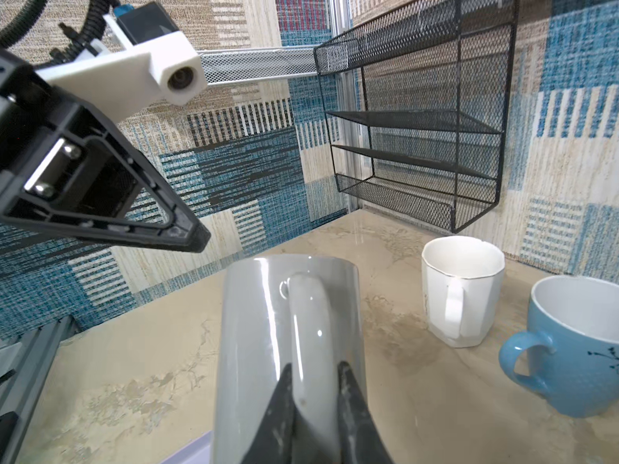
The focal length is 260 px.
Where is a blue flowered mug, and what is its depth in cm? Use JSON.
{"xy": [594, 340], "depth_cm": 20.2}
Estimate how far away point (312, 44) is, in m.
0.646
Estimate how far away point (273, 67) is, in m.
0.586
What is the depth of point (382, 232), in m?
0.634
